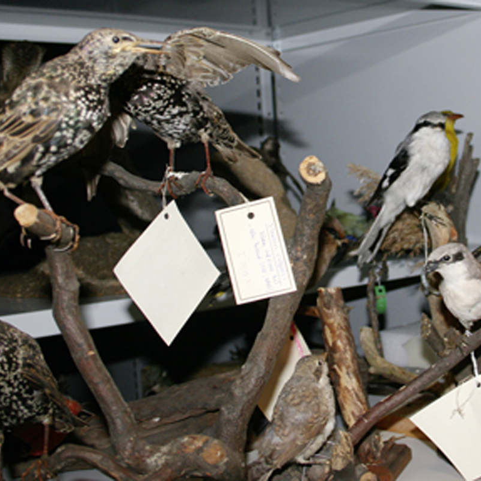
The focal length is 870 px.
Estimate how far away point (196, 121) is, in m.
0.662
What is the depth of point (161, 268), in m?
0.585
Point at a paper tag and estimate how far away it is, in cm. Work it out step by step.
Position in the image: (167, 272)
Edge pixels: (167, 205), (167, 344)
Apparent span = 344 - 205 = 139 px
Actual span ≈ 9.3 cm
Depth = focal length · actual span / apparent span = 870 · 9.3 / 139 = 58.2 cm
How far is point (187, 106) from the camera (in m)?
0.650
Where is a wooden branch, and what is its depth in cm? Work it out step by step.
Position in the image: (277, 308)
Edge pixels: (231, 447), (326, 170)
Apparent span = √((326 - 231)² + (447 - 170)²) = 293 px
Actual span ≈ 20.0 cm
Depth = focal length · actual span / apparent span = 870 · 20.0 / 293 = 59.4 cm
